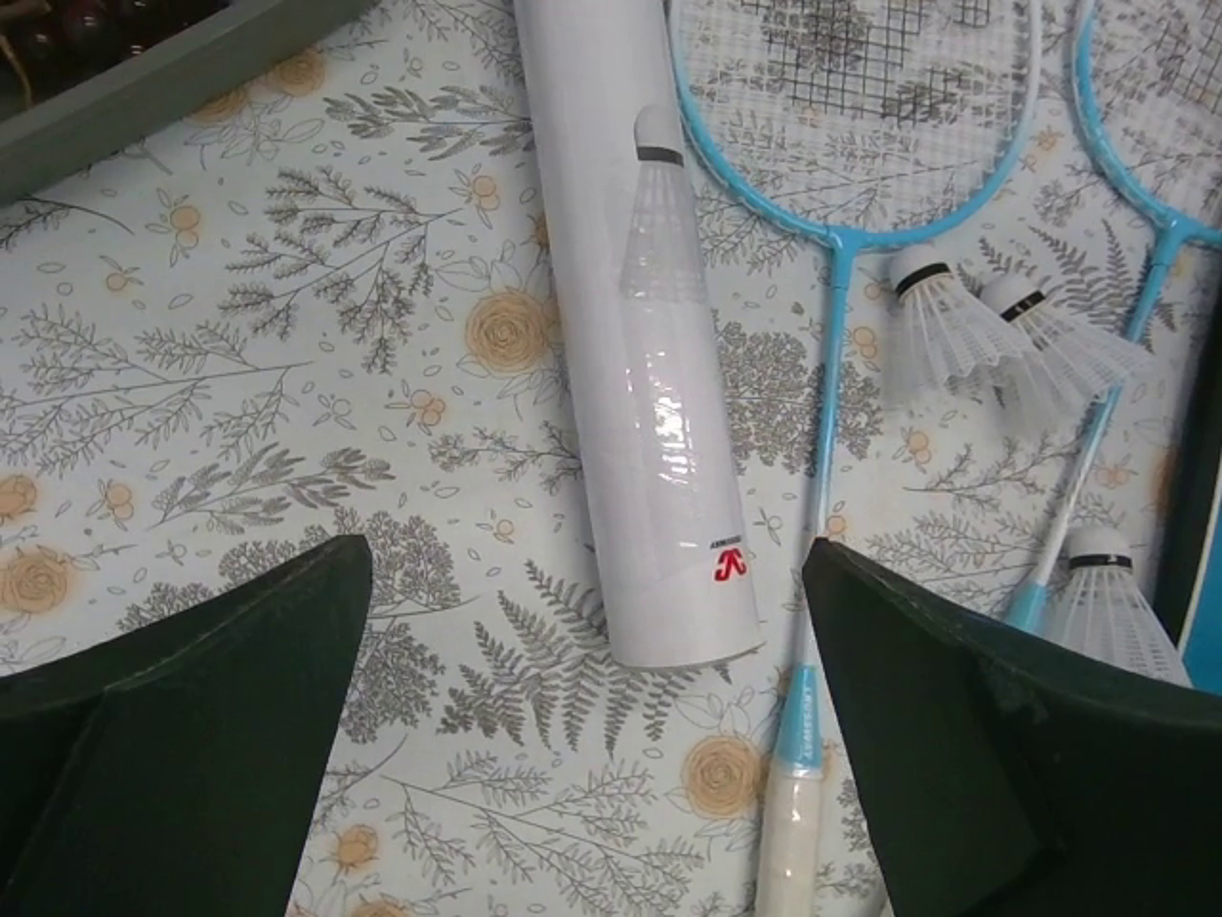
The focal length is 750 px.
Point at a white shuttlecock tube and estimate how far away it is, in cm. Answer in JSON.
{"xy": [669, 526], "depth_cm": 30.2}
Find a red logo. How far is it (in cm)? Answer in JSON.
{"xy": [732, 564], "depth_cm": 30.6}
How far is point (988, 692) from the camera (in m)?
0.082
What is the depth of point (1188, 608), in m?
0.367
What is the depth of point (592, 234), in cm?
31.1
